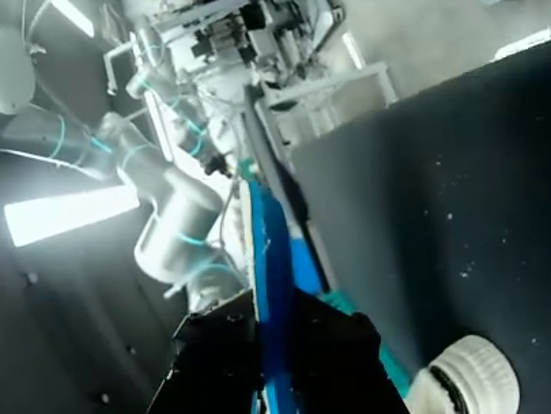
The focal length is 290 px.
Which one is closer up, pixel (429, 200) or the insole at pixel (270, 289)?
The insole at pixel (270, 289)
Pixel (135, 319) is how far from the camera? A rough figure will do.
3.6 m
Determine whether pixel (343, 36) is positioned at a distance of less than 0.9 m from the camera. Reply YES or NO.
NO
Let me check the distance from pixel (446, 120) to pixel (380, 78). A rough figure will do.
1.4 m
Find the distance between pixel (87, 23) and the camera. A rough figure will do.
2.7 m
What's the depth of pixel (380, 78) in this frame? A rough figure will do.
1.3 m
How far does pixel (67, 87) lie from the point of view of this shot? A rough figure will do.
3.0 m
